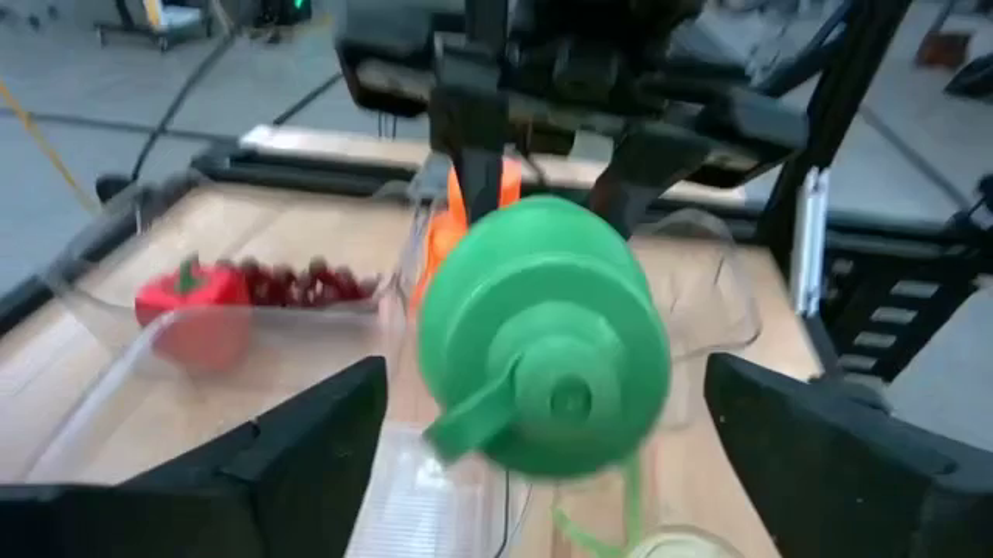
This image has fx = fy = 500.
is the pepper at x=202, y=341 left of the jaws Yes
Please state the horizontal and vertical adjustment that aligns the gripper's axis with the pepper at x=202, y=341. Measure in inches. Left: 9.0 inches, down: 4.3 inches
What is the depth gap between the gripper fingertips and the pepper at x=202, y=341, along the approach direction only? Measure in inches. Roughly 9.1 inches
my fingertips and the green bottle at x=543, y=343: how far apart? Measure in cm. Roughly 0.7 centimetres
